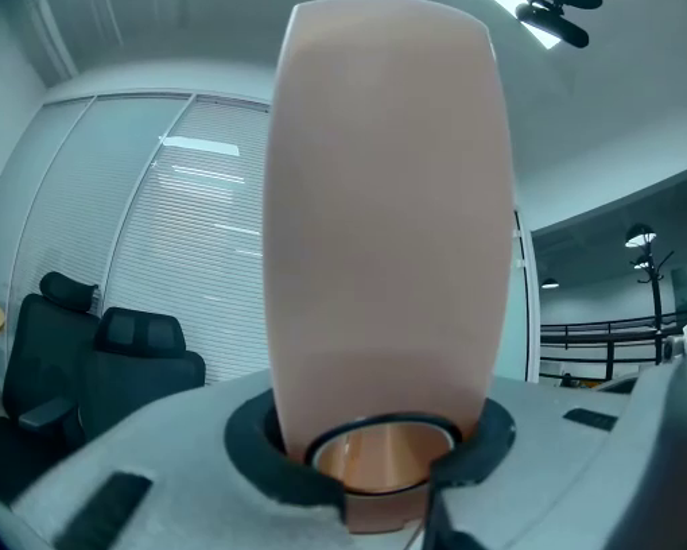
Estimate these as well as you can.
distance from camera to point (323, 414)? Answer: Approx. 0.061 meters
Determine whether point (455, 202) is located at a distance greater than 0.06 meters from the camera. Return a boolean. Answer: False
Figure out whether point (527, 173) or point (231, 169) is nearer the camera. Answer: Point (231, 169)
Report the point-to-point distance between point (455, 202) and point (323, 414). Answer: Approx. 0.075 meters
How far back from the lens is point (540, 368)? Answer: Approx. 1.526 meters
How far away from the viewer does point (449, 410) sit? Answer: Approx. 0.057 meters
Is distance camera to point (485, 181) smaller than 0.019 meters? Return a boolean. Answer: False
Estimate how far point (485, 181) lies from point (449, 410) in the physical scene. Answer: Approx. 0.072 meters
